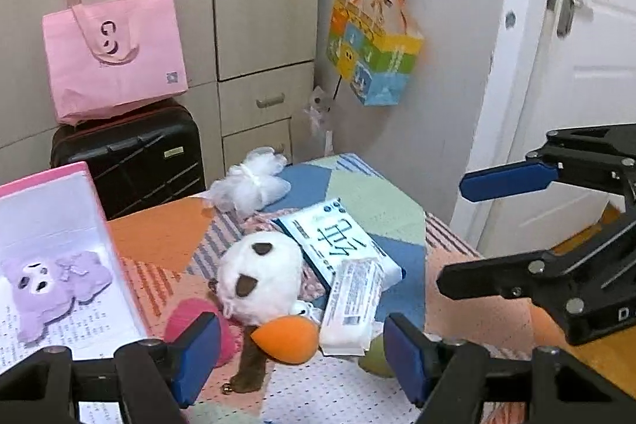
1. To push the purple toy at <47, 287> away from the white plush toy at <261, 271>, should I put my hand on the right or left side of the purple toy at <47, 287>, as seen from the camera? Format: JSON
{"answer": "right"}
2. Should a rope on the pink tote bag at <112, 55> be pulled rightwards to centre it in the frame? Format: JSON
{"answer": "yes"}
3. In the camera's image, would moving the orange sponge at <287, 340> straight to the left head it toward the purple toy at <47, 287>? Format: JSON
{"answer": "yes"}
